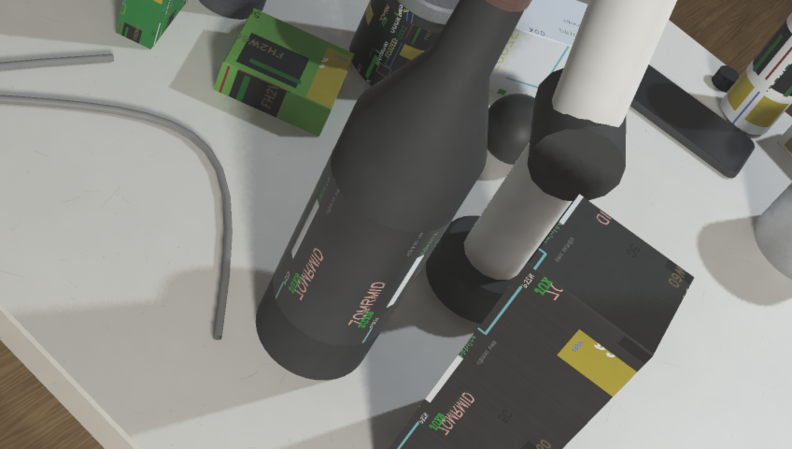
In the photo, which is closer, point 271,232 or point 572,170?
point 572,170

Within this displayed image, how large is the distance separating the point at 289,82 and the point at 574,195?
0.25 meters

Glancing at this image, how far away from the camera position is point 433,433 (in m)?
0.61

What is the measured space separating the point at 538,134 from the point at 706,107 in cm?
44.0

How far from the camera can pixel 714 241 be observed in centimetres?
91.5

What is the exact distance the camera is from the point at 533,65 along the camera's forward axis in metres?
0.91

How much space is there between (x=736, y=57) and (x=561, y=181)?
2.51m

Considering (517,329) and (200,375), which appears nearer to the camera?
(517,329)

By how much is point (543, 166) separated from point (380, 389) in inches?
6.90

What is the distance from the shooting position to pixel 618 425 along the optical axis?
2.447ft

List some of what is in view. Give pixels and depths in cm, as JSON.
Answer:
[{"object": "box", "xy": [284, 72], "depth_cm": 80.5}, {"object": "cap", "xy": [725, 78], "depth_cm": 106.4}]

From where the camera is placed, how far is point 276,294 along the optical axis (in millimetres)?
653

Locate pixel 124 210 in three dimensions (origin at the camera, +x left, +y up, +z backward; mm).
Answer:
(176, 9, -706)

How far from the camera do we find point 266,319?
2.195ft

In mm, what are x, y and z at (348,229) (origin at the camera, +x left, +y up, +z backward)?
(25, -3, -581)

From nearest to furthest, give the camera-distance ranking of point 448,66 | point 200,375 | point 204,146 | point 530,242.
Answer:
point 448,66, point 200,375, point 530,242, point 204,146

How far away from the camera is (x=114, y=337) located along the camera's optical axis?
64.4 centimetres

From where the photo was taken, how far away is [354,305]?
2.034ft
